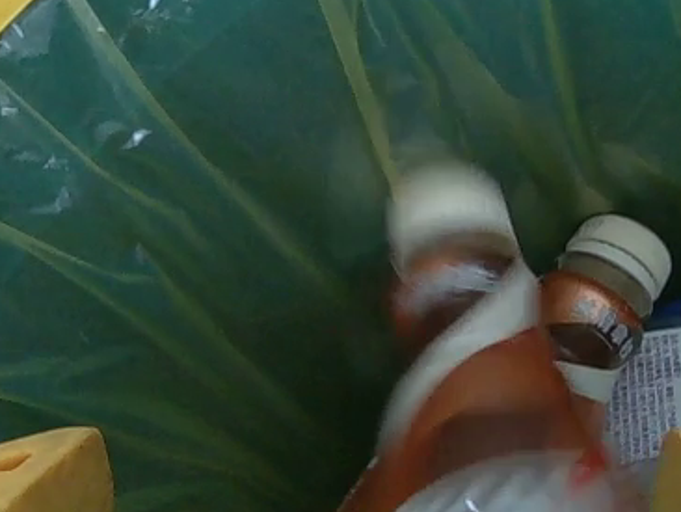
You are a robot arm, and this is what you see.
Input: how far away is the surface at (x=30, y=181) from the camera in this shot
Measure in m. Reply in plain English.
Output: The surface at (x=30, y=181) has a depth from the camera of 0.122m.
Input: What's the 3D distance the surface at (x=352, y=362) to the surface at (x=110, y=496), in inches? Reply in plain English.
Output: The distance of the surface at (x=352, y=362) from the surface at (x=110, y=496) is about 4.6in.
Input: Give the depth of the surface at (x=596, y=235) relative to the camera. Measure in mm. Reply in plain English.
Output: Seen from the camera, the surface at (x=596, y=235) lies at a depth of 226mm.
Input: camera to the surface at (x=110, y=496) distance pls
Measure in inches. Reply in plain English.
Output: In this image, the depth of the surface at (x=110, y=496) is roughly 3.9in.
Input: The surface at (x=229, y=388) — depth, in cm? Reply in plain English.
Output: The camera is separated from the surface at (x=229, y=388) by 17.9cm.
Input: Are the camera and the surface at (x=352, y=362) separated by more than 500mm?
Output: no
